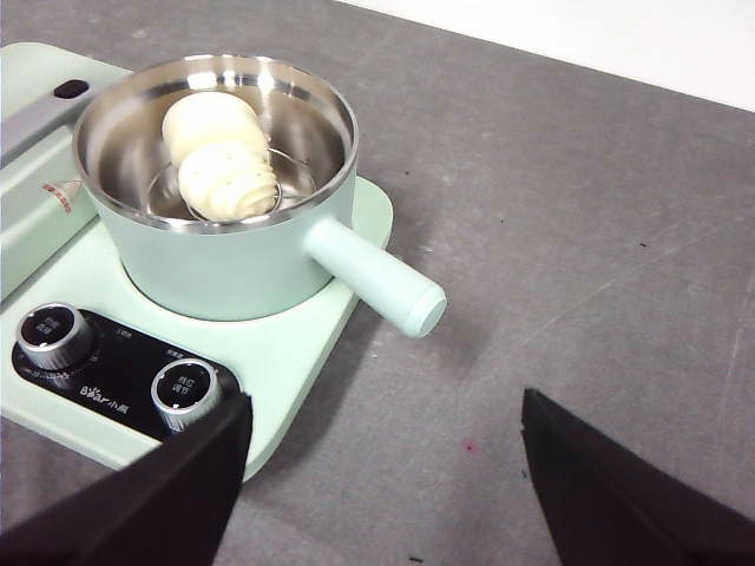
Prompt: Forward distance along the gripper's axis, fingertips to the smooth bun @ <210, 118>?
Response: 24 centimeters.

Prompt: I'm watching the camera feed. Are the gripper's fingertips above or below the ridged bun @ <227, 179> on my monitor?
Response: Below.

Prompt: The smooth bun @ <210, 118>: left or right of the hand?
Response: Left.

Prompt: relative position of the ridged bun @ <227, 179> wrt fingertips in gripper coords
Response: Left by 9 centimeters, then up by 2 centimeters, then forward by 20 centimeters.

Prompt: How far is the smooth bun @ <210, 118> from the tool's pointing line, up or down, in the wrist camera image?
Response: Up by 5 centimeters.

